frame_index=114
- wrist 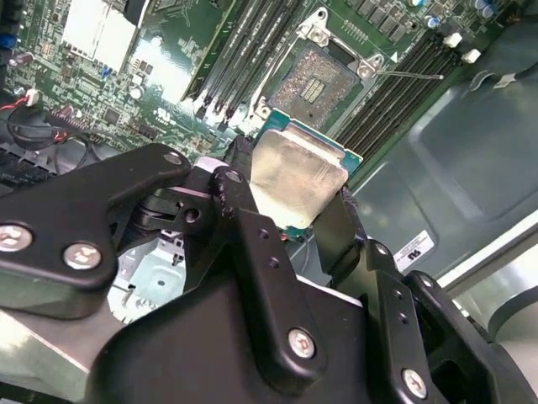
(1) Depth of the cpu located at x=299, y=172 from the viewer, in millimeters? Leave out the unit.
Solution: 142
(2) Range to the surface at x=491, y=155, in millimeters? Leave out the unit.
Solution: 208
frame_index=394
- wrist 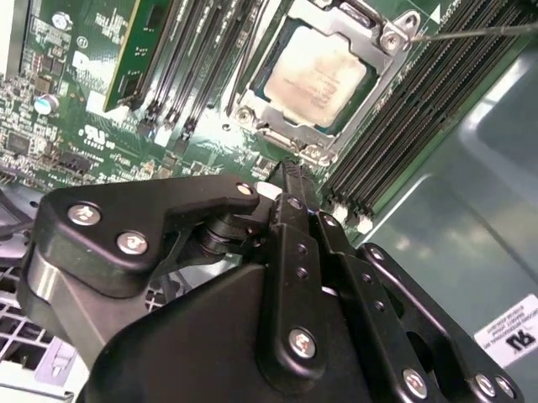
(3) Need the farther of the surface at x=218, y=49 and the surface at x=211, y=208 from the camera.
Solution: surface at x=218, y=49
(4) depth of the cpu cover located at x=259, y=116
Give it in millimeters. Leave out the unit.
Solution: 183
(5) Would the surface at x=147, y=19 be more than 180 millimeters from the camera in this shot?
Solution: no
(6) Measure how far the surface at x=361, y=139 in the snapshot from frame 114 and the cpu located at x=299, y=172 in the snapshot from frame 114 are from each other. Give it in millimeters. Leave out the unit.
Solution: 172
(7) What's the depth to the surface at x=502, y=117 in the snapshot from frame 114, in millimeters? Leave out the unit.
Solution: 215
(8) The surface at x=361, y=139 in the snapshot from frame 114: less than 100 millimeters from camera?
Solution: no
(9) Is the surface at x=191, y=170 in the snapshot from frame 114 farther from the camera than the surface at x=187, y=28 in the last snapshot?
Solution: no
